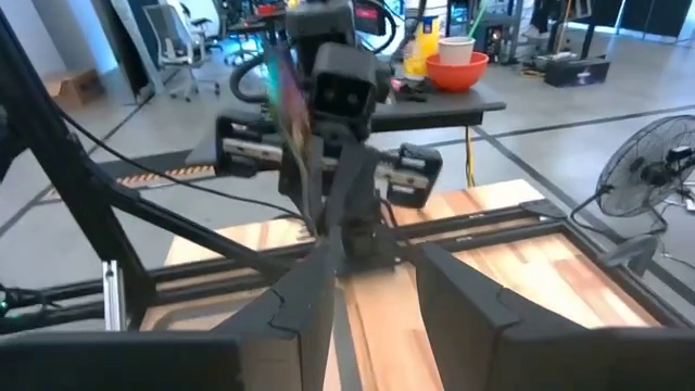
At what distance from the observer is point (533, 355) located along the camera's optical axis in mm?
51

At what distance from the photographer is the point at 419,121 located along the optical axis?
0.802 metres

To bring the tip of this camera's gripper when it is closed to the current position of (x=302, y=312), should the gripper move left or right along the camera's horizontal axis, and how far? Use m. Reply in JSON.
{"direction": "left", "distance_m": 0.018}

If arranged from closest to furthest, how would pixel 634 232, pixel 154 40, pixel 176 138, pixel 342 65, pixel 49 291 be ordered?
pixel 342 65
pixel 49 291
pixel 634 232
pixel 176 138
pixel 154 40

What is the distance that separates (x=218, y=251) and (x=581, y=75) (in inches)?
173.94

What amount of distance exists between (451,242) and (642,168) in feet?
5.324

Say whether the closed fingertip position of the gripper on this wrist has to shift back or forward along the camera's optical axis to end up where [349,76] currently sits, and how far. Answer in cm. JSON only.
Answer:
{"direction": "forward", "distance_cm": 14.9}

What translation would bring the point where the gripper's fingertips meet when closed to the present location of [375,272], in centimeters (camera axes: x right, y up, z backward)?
(4.0, -10.5, -47.4)

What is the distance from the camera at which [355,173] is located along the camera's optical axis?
10.54 inches

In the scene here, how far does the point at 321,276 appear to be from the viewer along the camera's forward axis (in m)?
0.080

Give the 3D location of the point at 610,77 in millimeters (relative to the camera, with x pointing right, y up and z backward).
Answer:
(2930, 1323, -3824)

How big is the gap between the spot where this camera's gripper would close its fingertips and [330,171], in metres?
0.168

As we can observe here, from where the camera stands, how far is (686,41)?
15.065ft

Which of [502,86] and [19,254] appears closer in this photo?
[19,254]

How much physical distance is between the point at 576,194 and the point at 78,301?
8.039ft

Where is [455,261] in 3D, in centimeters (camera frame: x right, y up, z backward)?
(2.9, -1.6, -9.0)

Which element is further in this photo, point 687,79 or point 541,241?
point 687,79

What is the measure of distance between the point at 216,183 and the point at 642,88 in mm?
4141

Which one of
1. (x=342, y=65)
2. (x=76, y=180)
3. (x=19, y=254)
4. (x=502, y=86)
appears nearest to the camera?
(x=342, y=65)

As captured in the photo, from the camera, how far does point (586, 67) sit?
12.045 feet

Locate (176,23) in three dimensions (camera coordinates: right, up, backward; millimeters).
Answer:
(-2095, 2174, -4338)

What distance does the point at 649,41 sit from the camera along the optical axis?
4842 mm

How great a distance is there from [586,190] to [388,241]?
212.9cm

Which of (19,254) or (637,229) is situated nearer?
(637,229)

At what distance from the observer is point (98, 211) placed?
46.1 cm

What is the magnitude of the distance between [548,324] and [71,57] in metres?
6.386

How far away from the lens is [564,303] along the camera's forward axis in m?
0.499
